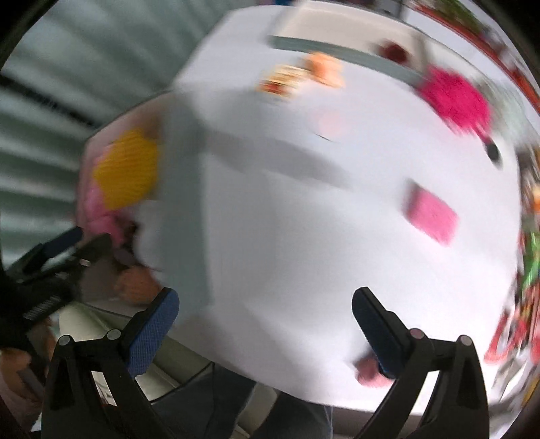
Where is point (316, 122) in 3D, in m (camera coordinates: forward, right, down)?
(0.250, 0.069, -0.148)

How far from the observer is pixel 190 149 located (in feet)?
0.797

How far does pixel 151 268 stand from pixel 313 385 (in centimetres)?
27.1

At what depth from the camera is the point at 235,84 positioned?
0.281m

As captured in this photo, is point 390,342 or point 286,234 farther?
point 286,234

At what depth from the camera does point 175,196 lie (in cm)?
20.8

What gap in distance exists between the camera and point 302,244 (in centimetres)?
24.5

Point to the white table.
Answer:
(303,236)

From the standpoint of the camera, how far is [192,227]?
0.238 meters

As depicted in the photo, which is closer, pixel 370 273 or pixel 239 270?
pixel 370 273

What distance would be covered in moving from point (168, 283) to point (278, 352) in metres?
0.169

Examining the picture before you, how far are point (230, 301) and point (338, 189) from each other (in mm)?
198

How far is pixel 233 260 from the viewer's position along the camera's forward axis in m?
0.262

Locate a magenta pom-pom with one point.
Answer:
(455,98)

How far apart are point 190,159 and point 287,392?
1.161ft

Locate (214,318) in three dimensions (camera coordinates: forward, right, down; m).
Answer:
(0.263, -0.070, 0.121)

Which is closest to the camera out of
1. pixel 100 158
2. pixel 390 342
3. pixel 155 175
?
pixel 390 342

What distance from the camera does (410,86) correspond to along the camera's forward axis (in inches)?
8.58

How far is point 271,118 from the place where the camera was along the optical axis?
0.865ft
